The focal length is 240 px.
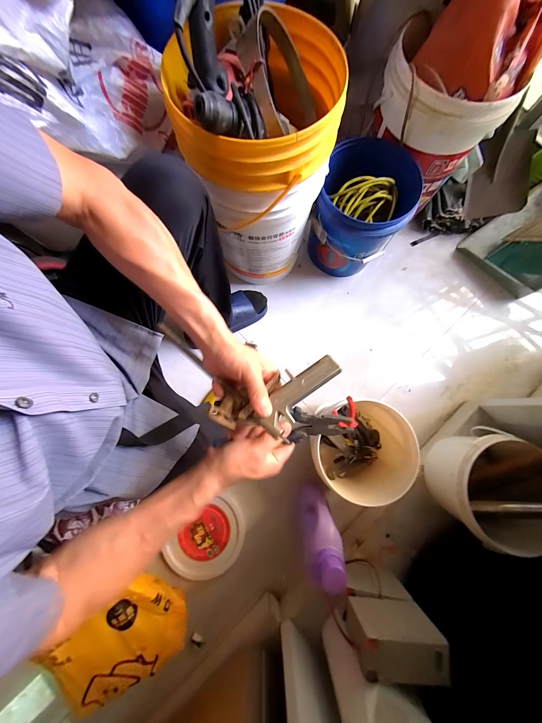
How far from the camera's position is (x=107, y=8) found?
17.73 inches

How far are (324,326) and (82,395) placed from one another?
2.325 feet

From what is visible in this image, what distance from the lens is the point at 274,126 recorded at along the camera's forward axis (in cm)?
38.7

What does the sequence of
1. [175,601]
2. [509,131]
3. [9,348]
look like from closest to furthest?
[9,348] < [175,601] < [509,131]

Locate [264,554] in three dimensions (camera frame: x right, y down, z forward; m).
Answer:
(-0.017, 0.545, 0.683)

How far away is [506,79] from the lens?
1.683ft

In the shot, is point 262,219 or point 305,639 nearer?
point 262,219

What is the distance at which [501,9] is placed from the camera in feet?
1.526

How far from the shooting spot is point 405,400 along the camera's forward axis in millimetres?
758

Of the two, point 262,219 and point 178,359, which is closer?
point 262,219

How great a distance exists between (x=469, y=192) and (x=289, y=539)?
1277 mm

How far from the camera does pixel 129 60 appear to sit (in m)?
0.454

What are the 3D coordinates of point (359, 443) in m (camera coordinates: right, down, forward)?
(0.236, 0.219, 0.644)

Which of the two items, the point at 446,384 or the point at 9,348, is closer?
the point at 9,348

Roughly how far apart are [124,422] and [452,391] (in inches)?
35.66

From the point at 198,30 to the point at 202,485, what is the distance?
64.8 cm

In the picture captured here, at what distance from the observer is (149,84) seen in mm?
492

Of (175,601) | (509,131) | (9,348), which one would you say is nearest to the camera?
(9,348)

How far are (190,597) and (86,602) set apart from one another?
533mm

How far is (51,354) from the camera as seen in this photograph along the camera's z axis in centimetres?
22.2

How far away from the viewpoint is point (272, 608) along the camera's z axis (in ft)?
2.014

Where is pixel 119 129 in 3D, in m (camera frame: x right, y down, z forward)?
(-0.282, -0.431, 0.448)

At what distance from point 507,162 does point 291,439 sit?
1166mm
